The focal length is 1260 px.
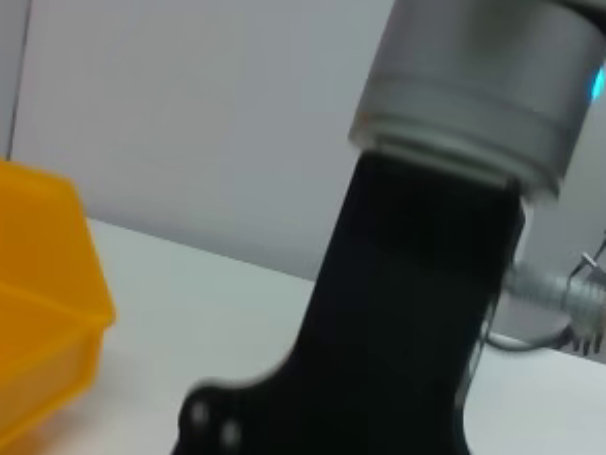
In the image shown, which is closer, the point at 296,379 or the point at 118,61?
the point at 296,379

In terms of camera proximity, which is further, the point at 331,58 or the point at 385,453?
the point at 331,58

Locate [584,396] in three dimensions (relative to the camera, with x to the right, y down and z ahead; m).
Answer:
(0.179, 0.108, 0.822)

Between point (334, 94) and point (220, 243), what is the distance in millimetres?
146

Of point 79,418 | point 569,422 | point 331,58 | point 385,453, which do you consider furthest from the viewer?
point 331,58

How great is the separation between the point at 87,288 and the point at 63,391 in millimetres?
53

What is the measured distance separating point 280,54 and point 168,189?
137mm

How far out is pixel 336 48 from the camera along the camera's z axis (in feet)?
3.018

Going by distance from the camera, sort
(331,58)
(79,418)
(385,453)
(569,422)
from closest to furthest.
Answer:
(385,453) → (79,418) → (569,422) → (331,58)

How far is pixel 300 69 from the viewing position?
0.927 m

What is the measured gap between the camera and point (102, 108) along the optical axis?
0.960 m

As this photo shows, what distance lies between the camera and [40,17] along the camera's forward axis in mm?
951

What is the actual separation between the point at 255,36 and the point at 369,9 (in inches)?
3.35

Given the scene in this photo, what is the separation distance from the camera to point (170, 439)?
63.5 cm

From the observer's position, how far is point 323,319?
0.979 feet

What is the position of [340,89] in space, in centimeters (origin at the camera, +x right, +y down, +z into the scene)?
(2.7, -10.1, 92.7)

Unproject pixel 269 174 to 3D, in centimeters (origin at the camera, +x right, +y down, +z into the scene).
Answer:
(-2.5, -4.0, 95.1)

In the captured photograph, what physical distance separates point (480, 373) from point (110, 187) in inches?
13.02

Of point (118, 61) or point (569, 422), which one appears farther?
point (118, 61)

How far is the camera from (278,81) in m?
0.932

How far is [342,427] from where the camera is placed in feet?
0.978

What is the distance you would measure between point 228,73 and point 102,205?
0.147m

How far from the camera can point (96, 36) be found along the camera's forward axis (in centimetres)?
94.7
